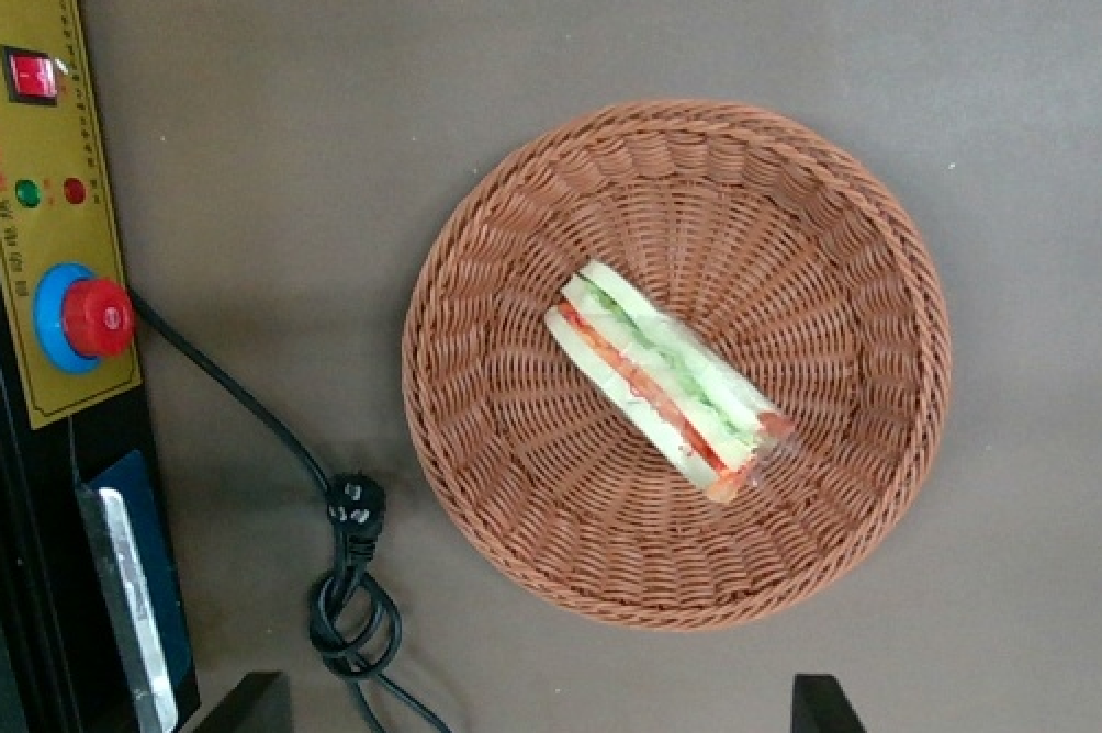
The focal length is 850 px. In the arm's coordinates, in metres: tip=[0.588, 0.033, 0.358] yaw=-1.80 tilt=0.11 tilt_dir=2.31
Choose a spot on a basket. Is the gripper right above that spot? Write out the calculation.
Basket: pixel (475, 448)
Where the gripper would land: (617, 380)
Error right in the picture ≈ -0.086 m
Error up in the picture ≈ -0.052 m
Picture right, in the arm's axes = (cos(yaw), sin(yaw)) = (cos(-1.80), sin(-1.80)) = (-0.227, -0.974)
Picture up, in the arm's axes = (-sin(yaw), cos(yaw)) = (0.974, -0.227)
Move = error right × picture right + error up × picture up = -0.086 × (-0.227, -0.974) + (-0.052) × (0.974, -0.227) = (-0.031, 0.096) m
New position = tip + move = (0.588, 0.033) + (-0.031, 0.096) = (0.557, 0.129) m
Length of the move = √((-0.031)² + 0.096²) = 0.101 m
Lined up (within 0.02 m)? 0.101 ≥ 0.02, so no
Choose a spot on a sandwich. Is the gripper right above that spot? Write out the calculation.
Sandwich: pixel (670, 380)
Where the gripper would land: (617, 380)
Error right in the picture ≈ 0.026 m
Error up in the picture ≈ 0.003 m
Picture right, in the arm's axes = (cos(yaw), sin(yaw)) = (cos(-1.80), sin(-1.80)) = (-0.227, -0.974)
Picture up, in the arm's axes = (-sin(yaw), cos(yaw)) = (0.974, -0.227)
Move = error right × picture right + error up × picture up = 0.026 × (-0.227, -0.974) + 0.003 × (0.974, -0.227) = (-0.003, -0.026) m
New position = tip + move = (0.588, 0.033) + (-0.003, -0.026) = (0.585, 0.007) m
Length of the move = √((-0.003)² + (-0.026)²) = 0.026 m
Lined up (within 0.02 m)? 0.026 ≥ 0.02, so no
